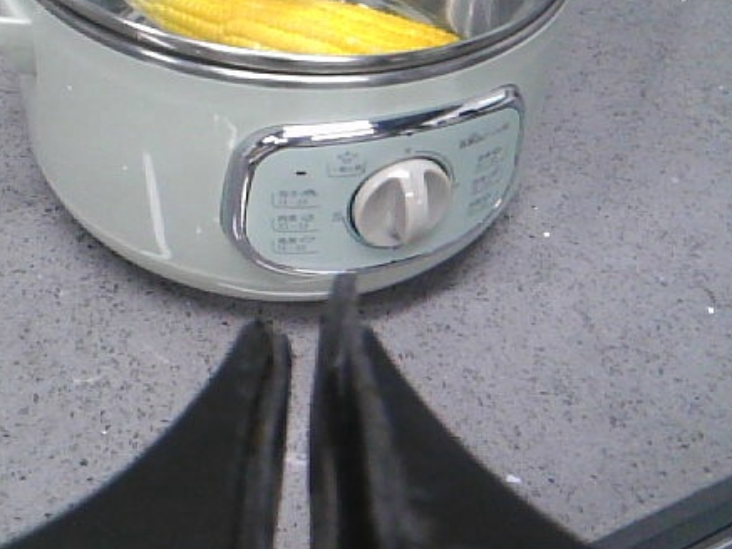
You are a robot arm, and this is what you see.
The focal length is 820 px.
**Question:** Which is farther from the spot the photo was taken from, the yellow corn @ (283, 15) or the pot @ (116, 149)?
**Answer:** The yellow corn.

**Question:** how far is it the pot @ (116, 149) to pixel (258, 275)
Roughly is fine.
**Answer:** 7 cm.

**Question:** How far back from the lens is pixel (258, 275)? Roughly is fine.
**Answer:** 32 cm.

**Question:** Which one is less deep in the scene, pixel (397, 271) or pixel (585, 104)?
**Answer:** Pixel (397, 271).

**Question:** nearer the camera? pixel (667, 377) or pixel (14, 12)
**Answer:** Pixel (14, 12).

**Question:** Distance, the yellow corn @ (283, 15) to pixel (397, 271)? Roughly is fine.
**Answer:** 13 cm.

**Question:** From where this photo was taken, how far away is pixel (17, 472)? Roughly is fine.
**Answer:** 31 cm.

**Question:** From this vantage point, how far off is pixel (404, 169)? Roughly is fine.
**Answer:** 29 cm.

